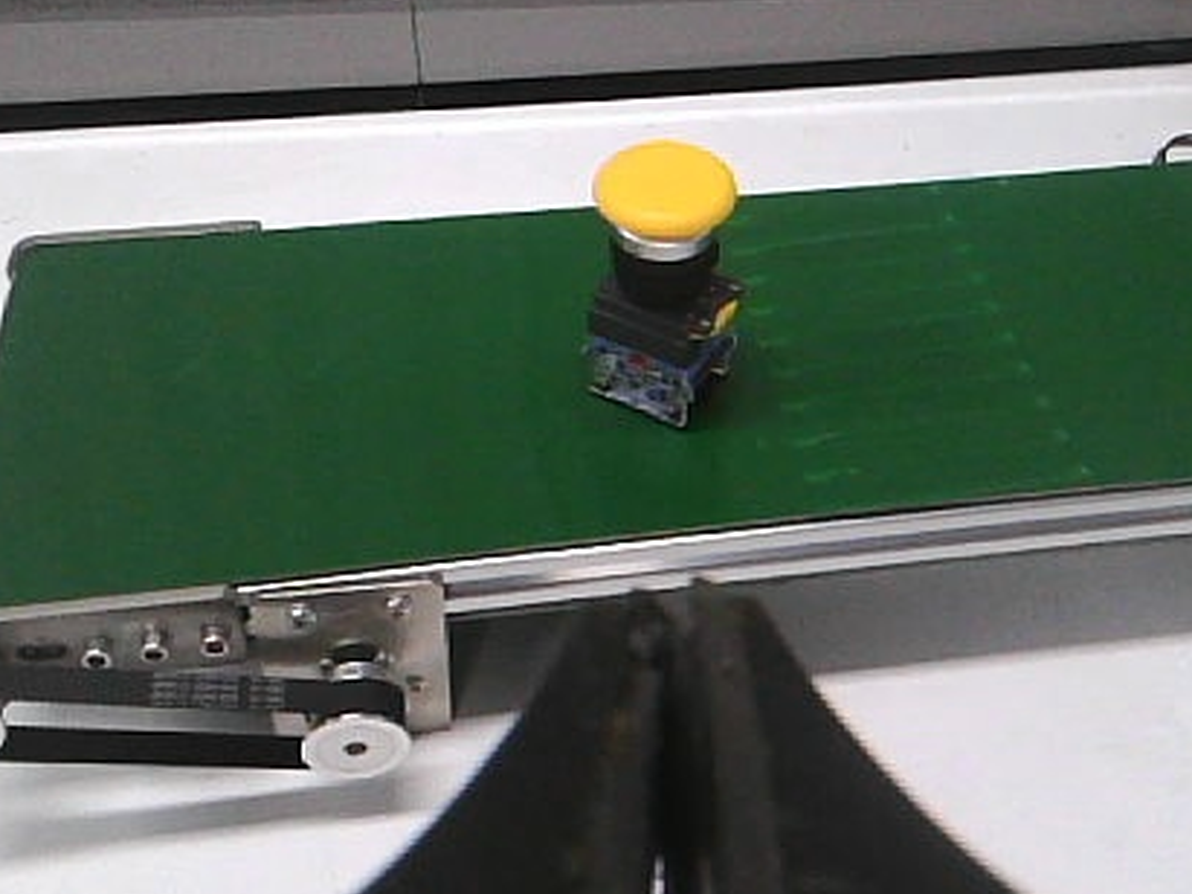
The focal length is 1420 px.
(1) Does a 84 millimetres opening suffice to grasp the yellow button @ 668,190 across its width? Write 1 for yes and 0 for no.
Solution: 1
